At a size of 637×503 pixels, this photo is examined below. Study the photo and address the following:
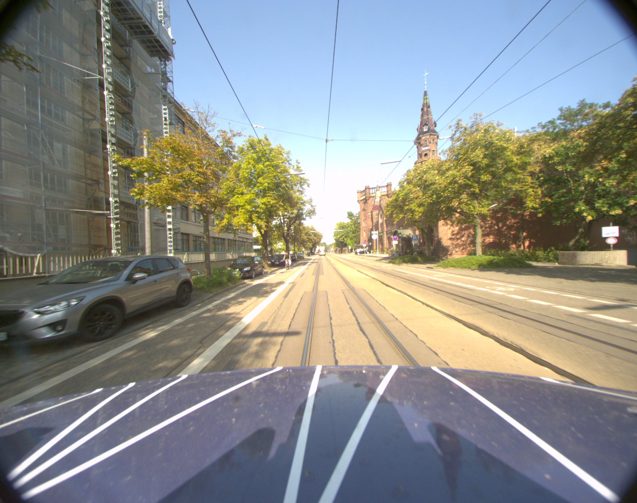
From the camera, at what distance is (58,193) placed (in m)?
11.7

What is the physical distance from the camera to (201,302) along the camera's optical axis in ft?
26.9

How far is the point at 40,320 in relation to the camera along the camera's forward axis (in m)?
3.64

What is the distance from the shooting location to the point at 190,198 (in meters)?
8.56

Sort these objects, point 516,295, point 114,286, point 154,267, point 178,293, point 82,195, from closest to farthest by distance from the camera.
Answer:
point 114,286 < point 154,267 < point 178,293 < point 516,295 < point 82,195

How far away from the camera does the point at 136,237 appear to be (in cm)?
1825

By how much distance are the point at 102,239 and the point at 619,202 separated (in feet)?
108

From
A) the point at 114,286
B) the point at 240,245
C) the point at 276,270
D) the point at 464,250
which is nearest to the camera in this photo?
the point at 114,286

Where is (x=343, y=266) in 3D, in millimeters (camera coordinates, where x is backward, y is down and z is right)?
(-22712, 1274, 2419)

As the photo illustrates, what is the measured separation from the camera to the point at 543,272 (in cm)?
1272

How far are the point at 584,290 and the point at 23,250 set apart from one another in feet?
80.1

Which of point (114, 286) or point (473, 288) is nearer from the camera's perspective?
point (114, 286)

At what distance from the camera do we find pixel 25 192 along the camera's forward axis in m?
11.3

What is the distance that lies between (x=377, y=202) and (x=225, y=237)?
132 ft

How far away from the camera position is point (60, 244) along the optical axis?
1172 centimetres

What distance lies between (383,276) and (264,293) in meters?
7.21

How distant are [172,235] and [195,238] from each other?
1360 cm

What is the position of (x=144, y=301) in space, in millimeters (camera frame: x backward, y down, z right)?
(-5466, 1165, -4275)

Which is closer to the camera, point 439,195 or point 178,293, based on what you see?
point 178,293

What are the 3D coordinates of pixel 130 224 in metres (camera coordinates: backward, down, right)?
(-17.83, -2.33, -15.06)

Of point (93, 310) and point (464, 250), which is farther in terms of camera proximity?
point (464, 250)

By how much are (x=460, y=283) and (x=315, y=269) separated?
41.5ft

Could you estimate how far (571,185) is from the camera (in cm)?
1843
